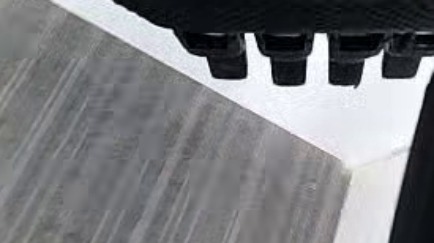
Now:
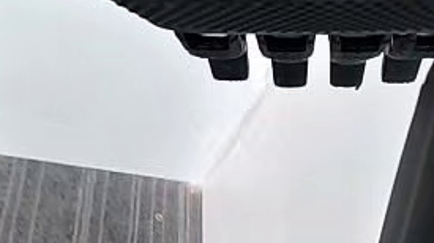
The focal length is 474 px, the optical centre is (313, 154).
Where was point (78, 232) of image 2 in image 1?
[248, 176]
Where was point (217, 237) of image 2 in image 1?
[359, 224]
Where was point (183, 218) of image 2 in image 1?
[330, 193]
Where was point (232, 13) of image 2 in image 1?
on the gripper
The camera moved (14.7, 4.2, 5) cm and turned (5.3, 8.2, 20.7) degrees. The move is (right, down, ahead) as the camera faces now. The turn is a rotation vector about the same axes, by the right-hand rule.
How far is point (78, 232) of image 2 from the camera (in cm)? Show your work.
In image 1: (248, 176)
Lens distortion: small
Corrected for the turn = (248, 176) rotated by (-5.3, -8.2, -20.7) degrees = (198, 256)
Disparity in x = 198 − 78 = 120 px
Pixels from centre = 198 − 313 = -115 px
Depth = (focal length × move right − pixels from centre × move ahead) ÷ disparity = (474 × 14.7 − (-115) × 5) ÷ 120 = (6967.8 − (-575)) ÷ 120 = 7542.8 ÷ 120 = 62.9 cm
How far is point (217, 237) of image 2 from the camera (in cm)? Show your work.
In image 1: (359, 224)
Lens distortion: small
Corrected for the turn = (359, 224) rotated by (-5.3, -8.2, -20.7) degrees = (323, 259)
Disparity in x = 323 − 217 = 106 px
Pixels from centre = 323 − 313 = 10 px
Depth = (focal length × move right − pixels from centre × move ahead) ÷ disparity = (474 × 14.7 − 10 × 5) ÷ 106 = (6967.8 − 50) ÷ 106 = 6917.8 ÷ 106 = 65.3 cm
